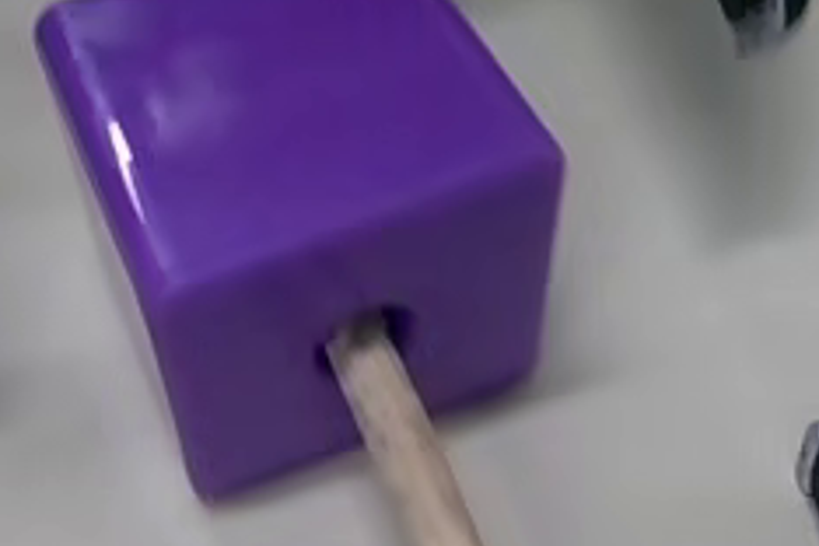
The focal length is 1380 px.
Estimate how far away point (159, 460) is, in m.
0.117
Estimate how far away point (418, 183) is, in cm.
9.6
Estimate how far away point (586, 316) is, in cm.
12.1
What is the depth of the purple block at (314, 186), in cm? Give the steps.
True size ≈ 3.1 cm
Edge pixels: (119, 256), (529, 111)
Size in pixels = sqrt((529 - 119)^2 + (256 - 111)^2) = 435 px
Distance from the camera = focal length * true size / size in pixels = 1380 * 3.1 / 435 = 9.8 cm
